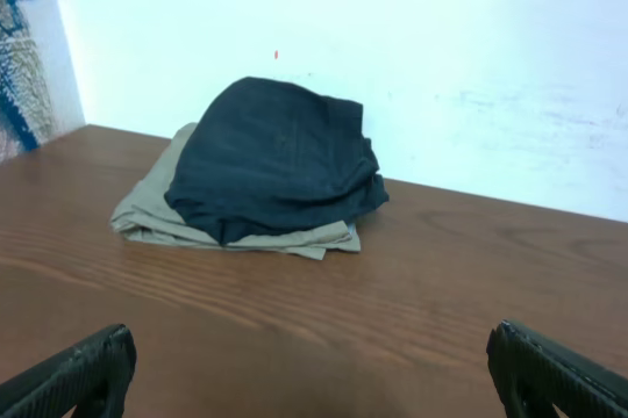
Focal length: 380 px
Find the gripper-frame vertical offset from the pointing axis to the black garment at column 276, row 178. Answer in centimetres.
down: 8.2
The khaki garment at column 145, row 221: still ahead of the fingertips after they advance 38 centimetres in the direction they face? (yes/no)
no
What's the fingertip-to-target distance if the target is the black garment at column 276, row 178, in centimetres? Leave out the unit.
33.9
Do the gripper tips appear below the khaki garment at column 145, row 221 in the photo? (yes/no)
yes
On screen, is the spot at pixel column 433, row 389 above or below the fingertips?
below
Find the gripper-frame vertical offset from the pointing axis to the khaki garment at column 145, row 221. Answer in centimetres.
down: 11.8
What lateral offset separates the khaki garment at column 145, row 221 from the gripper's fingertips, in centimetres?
left: 18.1
